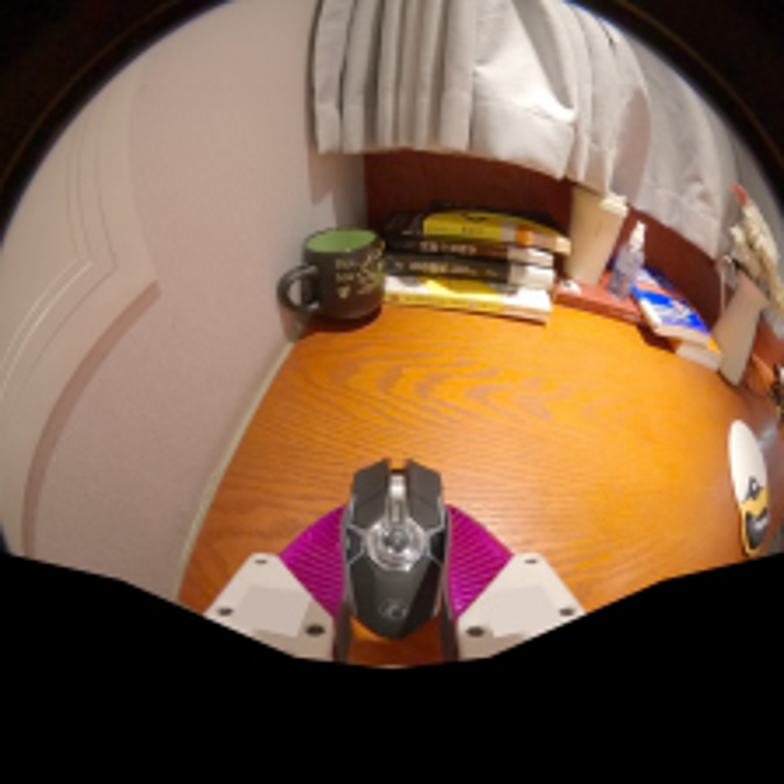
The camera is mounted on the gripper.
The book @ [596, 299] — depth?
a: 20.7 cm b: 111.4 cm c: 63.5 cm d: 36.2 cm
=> d
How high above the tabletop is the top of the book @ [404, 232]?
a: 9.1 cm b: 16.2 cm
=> a
